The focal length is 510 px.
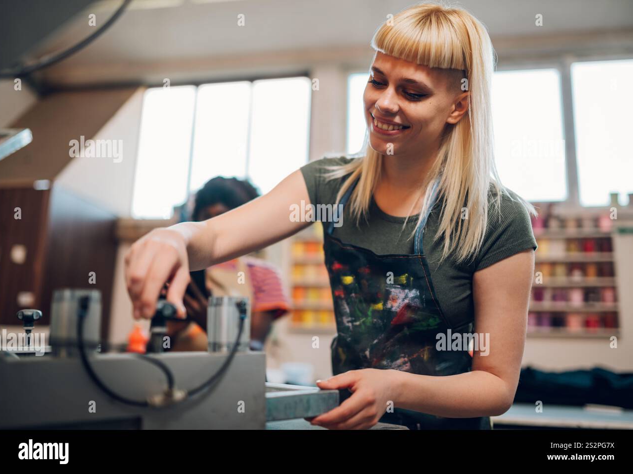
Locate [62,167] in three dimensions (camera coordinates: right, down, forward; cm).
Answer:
(-209, -57, 416)

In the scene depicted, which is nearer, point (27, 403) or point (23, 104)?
point (27, 403)

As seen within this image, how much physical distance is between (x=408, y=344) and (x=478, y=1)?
3.55m

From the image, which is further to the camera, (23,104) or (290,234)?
(23,104)

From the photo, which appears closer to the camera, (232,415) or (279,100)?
(232,415)

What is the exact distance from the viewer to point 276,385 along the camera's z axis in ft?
2.11

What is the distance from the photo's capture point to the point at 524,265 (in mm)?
789

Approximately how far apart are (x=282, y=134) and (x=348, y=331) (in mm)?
3795

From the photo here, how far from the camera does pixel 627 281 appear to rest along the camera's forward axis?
3.58 m

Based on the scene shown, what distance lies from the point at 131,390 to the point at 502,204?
25.5 inches

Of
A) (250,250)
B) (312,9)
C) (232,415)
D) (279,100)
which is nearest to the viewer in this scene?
(232,415)

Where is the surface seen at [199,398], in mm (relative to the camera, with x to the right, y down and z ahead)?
(-116, 160, 501)

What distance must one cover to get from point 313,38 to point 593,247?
278 centimetres

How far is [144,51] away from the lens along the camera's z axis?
463cm

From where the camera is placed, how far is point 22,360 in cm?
44

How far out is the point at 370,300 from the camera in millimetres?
879

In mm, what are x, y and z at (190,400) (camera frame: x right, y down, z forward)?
(-124, 161, 497)

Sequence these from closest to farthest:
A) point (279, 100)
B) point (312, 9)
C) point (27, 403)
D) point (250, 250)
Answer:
point (27, 403)
point (250, 250)
point (312, 9)
point (279, 100)

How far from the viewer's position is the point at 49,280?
3886 mm

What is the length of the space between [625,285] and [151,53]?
436 cm

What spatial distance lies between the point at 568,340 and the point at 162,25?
4013 millimetres

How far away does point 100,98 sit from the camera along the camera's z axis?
16.1ft

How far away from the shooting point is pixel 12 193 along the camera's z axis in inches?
156
